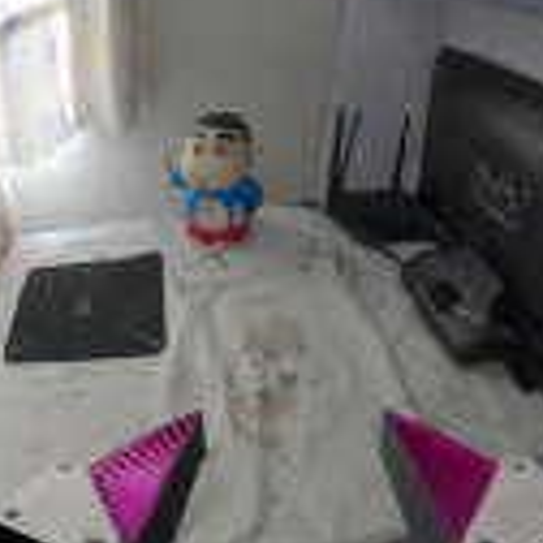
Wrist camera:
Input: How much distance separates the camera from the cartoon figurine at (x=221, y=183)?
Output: 21.6 inches.
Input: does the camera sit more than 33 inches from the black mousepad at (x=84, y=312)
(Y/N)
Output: N.
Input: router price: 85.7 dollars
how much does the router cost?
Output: 85.7 dollars
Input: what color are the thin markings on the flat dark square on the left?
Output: green
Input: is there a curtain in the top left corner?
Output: yes, a light-colored curtain hangs there.
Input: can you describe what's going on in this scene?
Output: a gripper with pink-lined fingers is reaching over a table covered in a pale, patterned cloth. a cartoon figurine in blue and red stands near the back wall, with a flat black pad off to the left. on the right there's a black monitor and a router with its antennas sticking up.
